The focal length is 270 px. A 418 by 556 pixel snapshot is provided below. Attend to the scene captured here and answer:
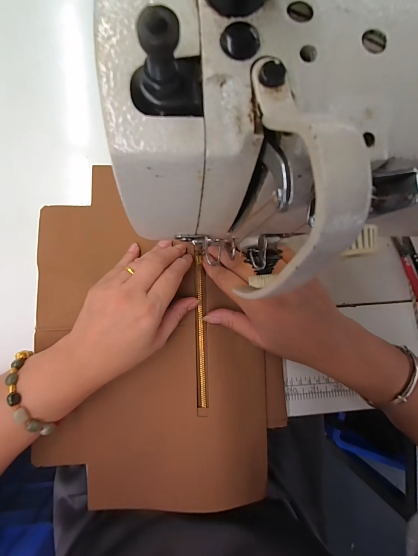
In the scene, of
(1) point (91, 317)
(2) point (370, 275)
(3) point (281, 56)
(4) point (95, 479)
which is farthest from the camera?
(2) point (370, 275)

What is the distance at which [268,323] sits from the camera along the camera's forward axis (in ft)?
0.794

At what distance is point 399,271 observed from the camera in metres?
0.324

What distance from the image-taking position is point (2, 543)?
48.9 centimetres

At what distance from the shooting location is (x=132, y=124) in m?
0.079

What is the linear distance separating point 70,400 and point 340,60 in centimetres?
27.5

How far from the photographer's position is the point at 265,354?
291 mm

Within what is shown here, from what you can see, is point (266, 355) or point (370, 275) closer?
point (266, 355)

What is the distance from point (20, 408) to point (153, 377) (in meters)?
0.115

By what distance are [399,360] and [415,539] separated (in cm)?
16.6

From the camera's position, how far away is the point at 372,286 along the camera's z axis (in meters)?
0.323

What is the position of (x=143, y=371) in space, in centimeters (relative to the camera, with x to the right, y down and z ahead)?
(-6.7, 9.7, 26.7)

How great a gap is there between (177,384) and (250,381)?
77 mm

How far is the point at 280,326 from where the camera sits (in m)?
0.240

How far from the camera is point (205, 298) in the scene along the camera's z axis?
0.291 metres

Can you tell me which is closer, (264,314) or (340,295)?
(264,314)

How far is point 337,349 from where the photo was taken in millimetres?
237

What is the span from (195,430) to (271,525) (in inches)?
5.72

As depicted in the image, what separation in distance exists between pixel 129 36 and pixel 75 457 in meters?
0.332

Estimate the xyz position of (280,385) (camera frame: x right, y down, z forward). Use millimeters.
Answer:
(74, 118, 292)

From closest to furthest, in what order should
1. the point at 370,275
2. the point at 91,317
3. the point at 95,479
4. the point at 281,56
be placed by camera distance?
1. the point at 281,56
2. the point at 91,317
3. the point at 95,479
4. the point at 370,275

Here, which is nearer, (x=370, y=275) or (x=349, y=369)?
(x=349, y=369)

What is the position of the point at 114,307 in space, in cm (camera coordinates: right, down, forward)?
(-8.1, 2.7, 22.3)
